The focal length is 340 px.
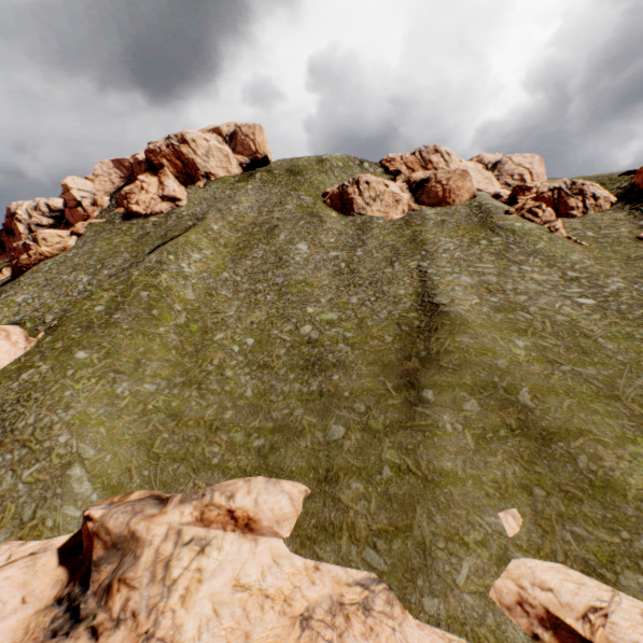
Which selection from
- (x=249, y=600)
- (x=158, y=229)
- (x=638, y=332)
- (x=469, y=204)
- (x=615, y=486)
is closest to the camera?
(x=249, y=600)

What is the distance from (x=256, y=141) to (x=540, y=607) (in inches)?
3364

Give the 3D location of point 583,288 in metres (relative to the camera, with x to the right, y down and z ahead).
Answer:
(23.88, -3.09, 30.69)

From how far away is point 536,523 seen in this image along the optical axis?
615 inches

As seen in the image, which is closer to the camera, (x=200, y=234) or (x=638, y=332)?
(x=638, y=332)

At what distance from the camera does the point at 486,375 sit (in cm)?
2310

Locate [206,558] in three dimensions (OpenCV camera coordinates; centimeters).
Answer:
(-530, 1091, 1632)

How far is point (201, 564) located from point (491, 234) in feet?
137

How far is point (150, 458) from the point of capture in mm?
23979

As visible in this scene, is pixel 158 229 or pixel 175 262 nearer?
pixel 175 262

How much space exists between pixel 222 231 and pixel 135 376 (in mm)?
30803

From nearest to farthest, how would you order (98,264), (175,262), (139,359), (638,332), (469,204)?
(638,332) → (139,359) → (175,262) → (469,204) → (98,264)

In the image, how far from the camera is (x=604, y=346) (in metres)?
24.0

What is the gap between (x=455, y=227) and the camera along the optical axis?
44241mm

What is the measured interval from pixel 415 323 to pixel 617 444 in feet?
51.2

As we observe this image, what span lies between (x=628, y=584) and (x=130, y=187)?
84.2 m

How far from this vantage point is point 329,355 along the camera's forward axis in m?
29.9

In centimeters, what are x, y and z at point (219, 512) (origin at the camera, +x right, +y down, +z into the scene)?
(-520, 970, 1796)

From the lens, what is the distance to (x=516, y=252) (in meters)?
37.0

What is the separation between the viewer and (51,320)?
46.8 metres

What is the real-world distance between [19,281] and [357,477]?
63143 mm

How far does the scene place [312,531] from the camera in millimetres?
17820

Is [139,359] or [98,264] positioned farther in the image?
[98,264]
